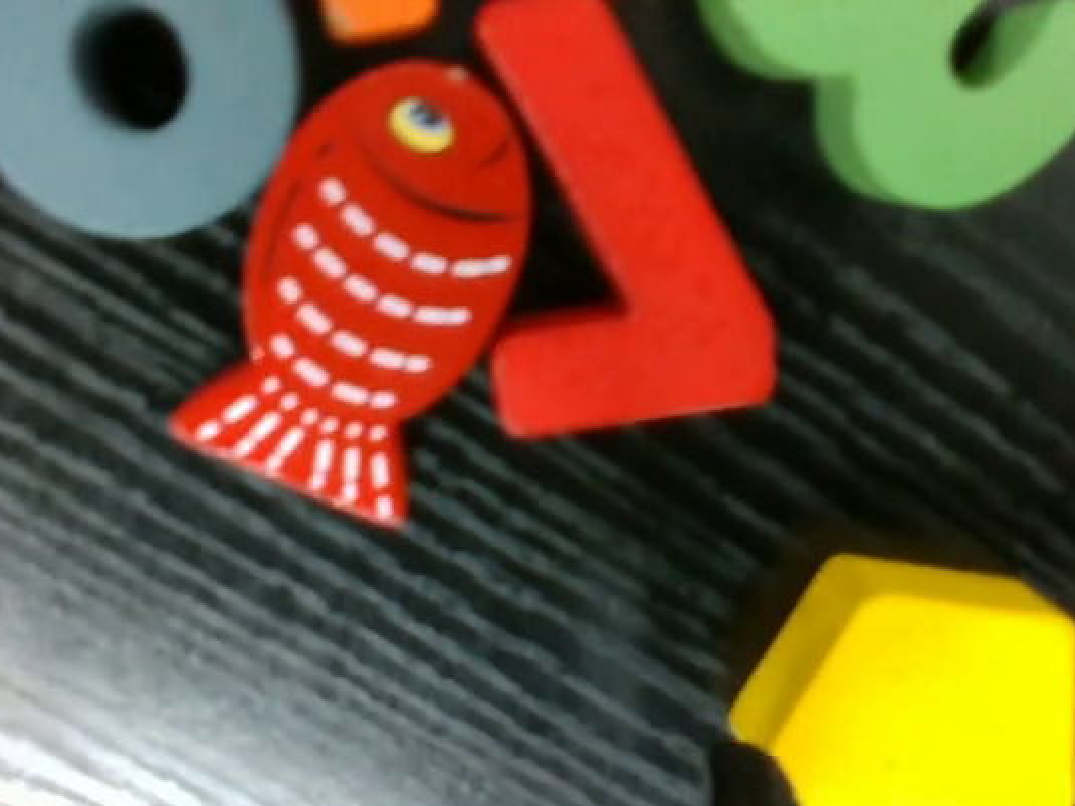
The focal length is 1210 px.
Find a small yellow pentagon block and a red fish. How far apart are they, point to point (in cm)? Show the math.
Small yellow pentagon block: pixel (911, 698), depth ≈ 12.4 cm
Red fish: pixel (388, 242), depth ≈ 10.7 cm
Difference in the image plane ≈ 6.7 cm
Depth difference = 12.4 - 10.7 = 1.7 cm
Distance = sqrt(difference in the image plane^2 + depth difference^2) = sqrt(6.7^2 + 1.7^2) = 6.9 cm
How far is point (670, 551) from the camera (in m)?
0.132
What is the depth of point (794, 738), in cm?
12.5
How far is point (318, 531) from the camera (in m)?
0.128
